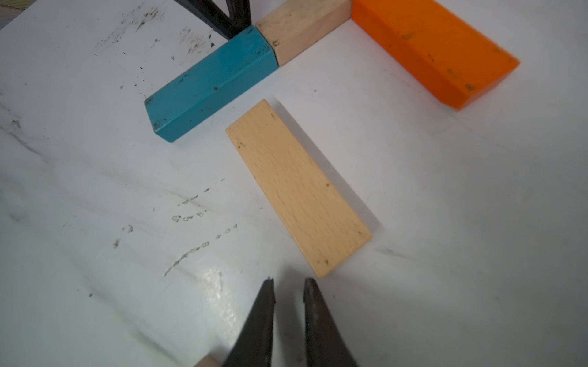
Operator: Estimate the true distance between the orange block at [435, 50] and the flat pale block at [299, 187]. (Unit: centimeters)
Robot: The orange block at [435, 50] and the flat pale block at [299, 187] are 9.6 centimetres apart.
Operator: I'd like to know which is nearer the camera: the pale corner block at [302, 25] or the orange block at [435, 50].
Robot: Comparing the pale corner block at [302, 25] with the orange block at [435, 50], the nearer to the camera is the orange block.
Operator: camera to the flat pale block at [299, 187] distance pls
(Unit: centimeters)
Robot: The flat pale block at [299, 187] lies at roughly 10.0 centimetres from the camera.
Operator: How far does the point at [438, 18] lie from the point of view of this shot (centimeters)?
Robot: In camera coordinates, the point at [438, 18] has a depth of 11.0 centimetres.
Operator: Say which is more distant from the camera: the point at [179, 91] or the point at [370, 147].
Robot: Comparing the point at [179, 91] with the point at [370, 147], the object at greater depth is the point at [179, 91].
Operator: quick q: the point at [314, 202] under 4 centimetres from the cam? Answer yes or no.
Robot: no
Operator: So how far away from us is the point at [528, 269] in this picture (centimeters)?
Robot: The camera depth at the point at [528, 269] is 8.3 centimetres.
